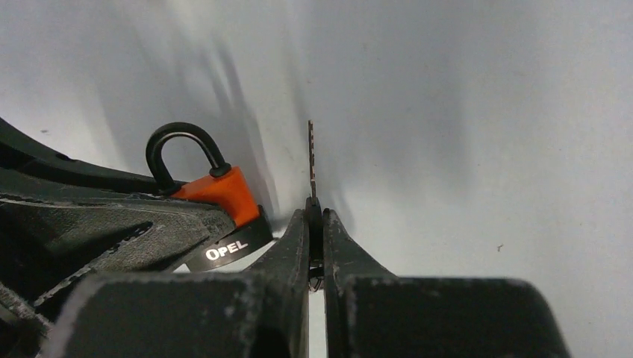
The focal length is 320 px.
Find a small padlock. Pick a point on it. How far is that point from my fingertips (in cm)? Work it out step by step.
Where the fingertips would meet: pixel (317, 217), depth ≈ 14.9 cm
Small padlock: pixel (220, 188), depth ≈ 15.0 cm
Forward = object depth - fingertip depth = 15.0 - 14.9 = 0.1 cm
Right of the fingertips ≈ -4.5 cm
Down from the fingertips ≈ -1.3 cm
Distance = √(forward² + right² + down²) = √(0.1² + (-4.5)² + (-1.3)²) = 4.7 cm
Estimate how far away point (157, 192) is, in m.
0.15
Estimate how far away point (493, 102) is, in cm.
12.6
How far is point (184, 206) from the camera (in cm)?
14.0
